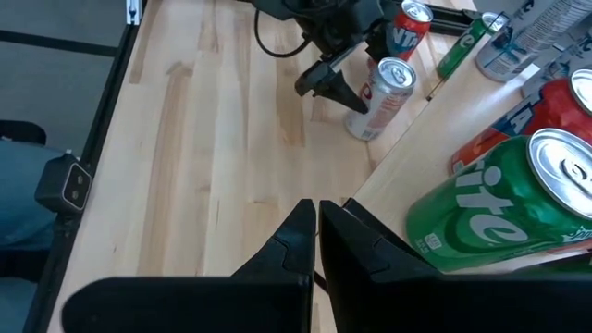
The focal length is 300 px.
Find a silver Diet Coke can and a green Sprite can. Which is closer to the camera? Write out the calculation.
Silver Diet Coke can: pixel (387, 89), depth ≈ 38.4 cm
Green Sprite can: pixel (509, 211), depth ≈ 16.4 cm
Compare the depths: 16.4 < 38.4
Closer to the camera: green Sprite can
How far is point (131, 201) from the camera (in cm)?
36.3
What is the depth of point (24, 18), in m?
1.50
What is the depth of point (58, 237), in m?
0.33
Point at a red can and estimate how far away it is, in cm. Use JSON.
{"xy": [556, 107], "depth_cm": 19.9}
